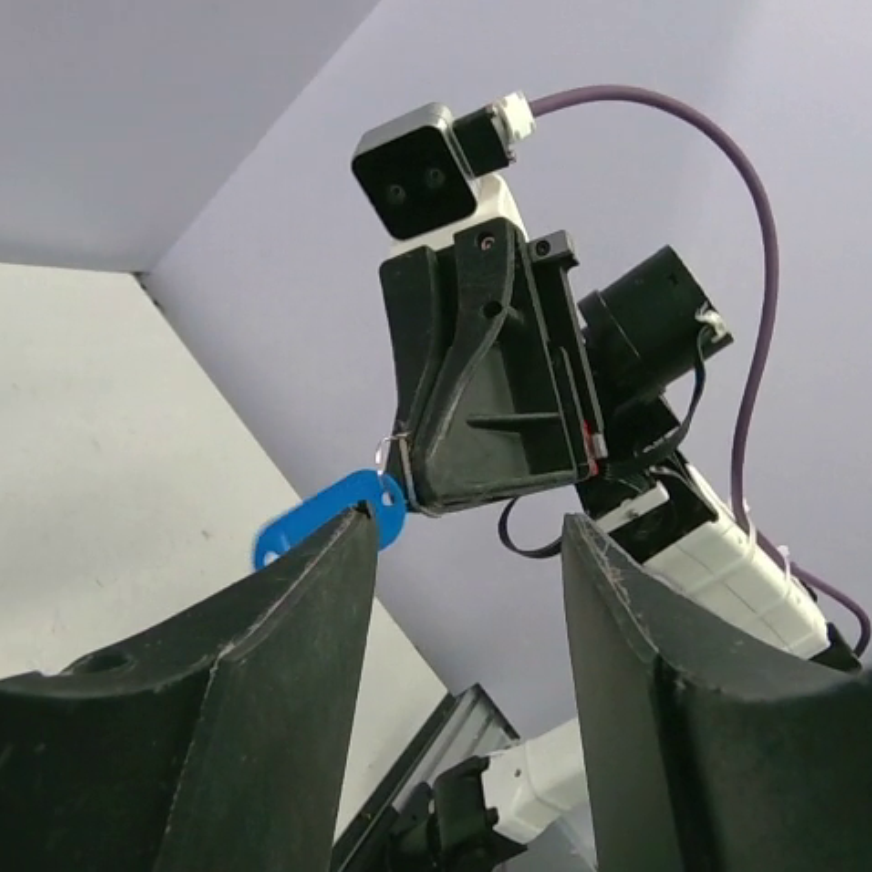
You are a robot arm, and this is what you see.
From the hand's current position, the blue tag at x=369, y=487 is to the left.
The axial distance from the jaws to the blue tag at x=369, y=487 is 1.2 in.
